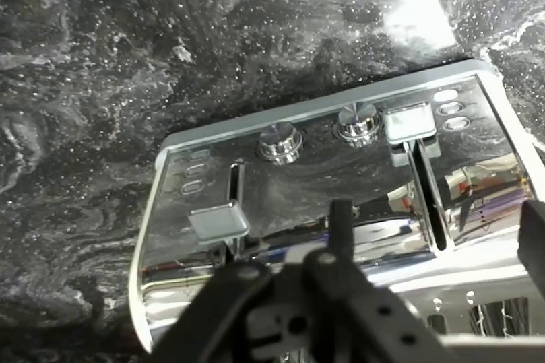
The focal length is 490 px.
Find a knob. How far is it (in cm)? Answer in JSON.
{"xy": [279, 137], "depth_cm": 33.6}
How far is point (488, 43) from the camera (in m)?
0.38
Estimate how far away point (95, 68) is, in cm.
35.7
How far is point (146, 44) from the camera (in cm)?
34.8
